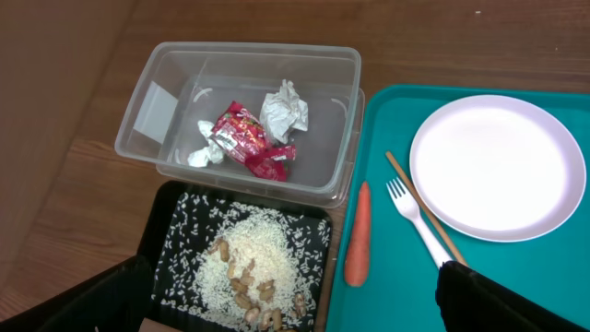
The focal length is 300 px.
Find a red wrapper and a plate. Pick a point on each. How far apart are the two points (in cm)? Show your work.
Red wrapper: at (241, 137), depth ≈ 42.2 cm
Plate: at (499, 166), depth ≈ 37.1 cm
Gap across the image ≈ 33.4 cm
Depth gap = 42.2 - 37.1 = 5.1 cm
Distance = sqrt(gap across the image^2 + depth gap^2) = sqrt(33.4^2 + 5.1^2) = 33.8 cm
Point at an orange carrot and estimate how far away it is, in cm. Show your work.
Location: (359, 244)
Edges: (355, 286), (365, 181)
Size in pixels = sqrt((365 - 355)^2 + (286 - 181)^2) = 105 px
Physical size ≈ 13.1 cm
Depth = focal length * physical size / size in pixels = 300 * 13.1 / 105 = 37.4 cm
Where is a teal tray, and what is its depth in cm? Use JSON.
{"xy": [539, 266], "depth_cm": 33.2}
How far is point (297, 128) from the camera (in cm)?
46.0
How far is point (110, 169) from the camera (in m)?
0.531
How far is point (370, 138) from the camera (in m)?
0.425
